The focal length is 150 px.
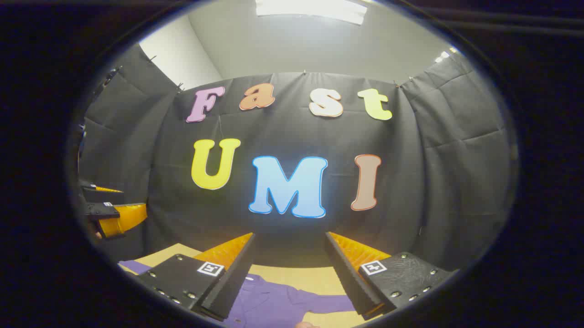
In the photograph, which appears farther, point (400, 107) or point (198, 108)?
point (198, 108)

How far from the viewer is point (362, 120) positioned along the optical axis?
512mm

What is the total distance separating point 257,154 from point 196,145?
0.316 meters

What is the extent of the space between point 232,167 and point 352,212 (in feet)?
1.624

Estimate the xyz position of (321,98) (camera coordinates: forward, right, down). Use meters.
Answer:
(0.529, 0.120, -0.321)

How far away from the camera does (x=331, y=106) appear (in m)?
0.523

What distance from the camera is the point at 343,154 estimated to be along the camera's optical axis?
0.518 metres

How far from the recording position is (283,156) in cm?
52.1

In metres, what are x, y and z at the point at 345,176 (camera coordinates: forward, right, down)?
(0.507, 0.193, 0.038)

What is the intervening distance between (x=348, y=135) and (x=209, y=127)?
1.971 feet

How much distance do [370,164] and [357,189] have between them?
0.121 metres

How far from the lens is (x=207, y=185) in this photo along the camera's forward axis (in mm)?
535

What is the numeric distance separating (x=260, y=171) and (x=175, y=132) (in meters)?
0.564

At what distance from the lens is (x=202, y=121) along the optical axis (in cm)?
57.6

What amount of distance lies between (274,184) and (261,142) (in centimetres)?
18.2

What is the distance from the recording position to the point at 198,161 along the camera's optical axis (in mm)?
550

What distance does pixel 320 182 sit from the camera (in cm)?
50.4

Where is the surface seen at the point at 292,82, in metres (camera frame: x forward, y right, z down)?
(0.535, 0.000, -0.421)

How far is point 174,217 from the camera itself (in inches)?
20.96
